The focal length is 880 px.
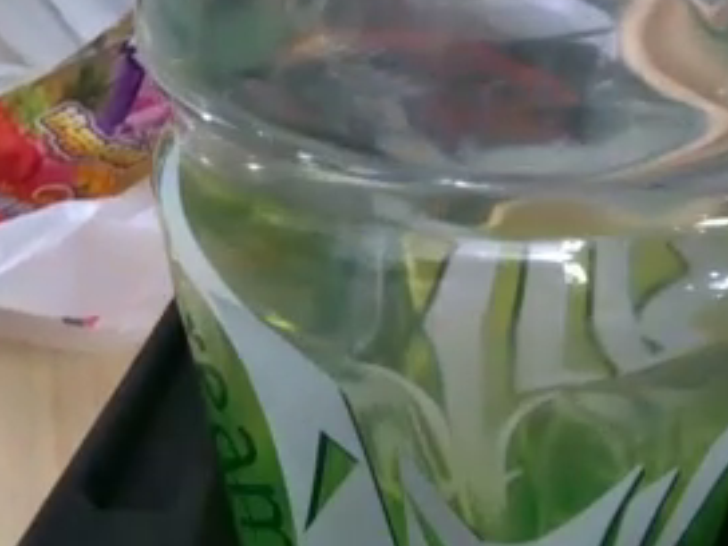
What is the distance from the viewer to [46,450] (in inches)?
12.37

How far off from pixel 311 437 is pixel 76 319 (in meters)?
0.253

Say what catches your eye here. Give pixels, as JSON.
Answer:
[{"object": "bottle", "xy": [507, 204]}]

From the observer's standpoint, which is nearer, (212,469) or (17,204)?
(212,469)

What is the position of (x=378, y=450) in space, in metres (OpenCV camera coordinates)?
(0.001, 0.016, 0.076)

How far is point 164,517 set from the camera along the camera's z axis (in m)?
0.080

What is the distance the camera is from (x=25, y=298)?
27.6cm

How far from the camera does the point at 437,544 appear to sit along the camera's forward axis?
0.078 metres

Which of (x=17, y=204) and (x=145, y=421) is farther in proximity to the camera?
(x=17, y=204)

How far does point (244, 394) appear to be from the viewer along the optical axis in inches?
3.16

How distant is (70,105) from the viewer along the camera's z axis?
0.305m

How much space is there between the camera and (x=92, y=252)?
0.962ft

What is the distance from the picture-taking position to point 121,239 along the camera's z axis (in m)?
0.303

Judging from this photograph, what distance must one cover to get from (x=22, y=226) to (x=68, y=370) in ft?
0.360

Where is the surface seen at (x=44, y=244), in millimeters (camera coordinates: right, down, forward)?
(-98, -9, 271)

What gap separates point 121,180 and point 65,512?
25.4cm

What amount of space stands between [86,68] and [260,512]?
0.254 metres
